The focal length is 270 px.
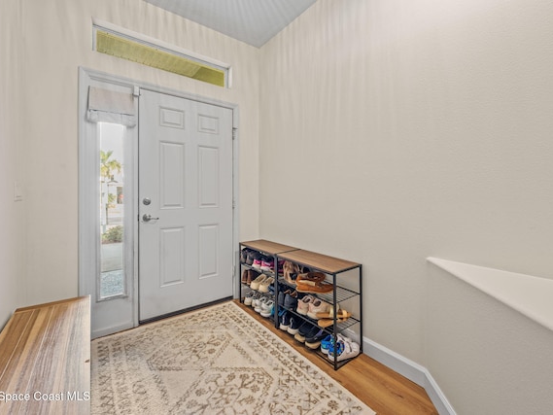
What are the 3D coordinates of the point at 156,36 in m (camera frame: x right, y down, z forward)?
(-1.08, -1.54, 2.38)

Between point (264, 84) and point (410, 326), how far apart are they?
264 centimetres

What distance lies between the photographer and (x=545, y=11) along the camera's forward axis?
1.21m

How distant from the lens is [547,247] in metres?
1.20

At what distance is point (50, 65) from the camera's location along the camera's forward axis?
1.92 meters

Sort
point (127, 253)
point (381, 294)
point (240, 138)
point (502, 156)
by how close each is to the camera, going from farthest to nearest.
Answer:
1. point (240, 138)
2. point (127, 253)
3. point (381, 294)
4. point (502, 156)

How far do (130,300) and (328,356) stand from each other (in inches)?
66.8

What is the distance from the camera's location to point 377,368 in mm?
1809

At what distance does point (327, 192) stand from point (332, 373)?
1309 millimetres

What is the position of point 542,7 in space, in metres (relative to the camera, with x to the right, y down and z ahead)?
(1.18, -0.89, 1.22)

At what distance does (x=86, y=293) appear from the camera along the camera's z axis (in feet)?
6.81

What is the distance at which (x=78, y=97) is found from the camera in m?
2.02

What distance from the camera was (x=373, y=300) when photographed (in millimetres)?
1927

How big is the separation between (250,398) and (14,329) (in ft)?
4.27

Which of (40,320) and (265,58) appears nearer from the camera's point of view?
(40,320)

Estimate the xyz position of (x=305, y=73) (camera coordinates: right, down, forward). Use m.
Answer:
(0.26, -1.23, 2.45)

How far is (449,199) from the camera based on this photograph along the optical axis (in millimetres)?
1530

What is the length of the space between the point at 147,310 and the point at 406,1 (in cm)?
306

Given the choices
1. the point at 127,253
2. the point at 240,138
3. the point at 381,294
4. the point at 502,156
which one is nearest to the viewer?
the point at 502,156

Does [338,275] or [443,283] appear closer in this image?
[443,283]

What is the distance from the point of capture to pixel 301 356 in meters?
1.92

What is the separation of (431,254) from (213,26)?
9.18ft

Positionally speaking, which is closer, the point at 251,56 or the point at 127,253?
the point at 127,253
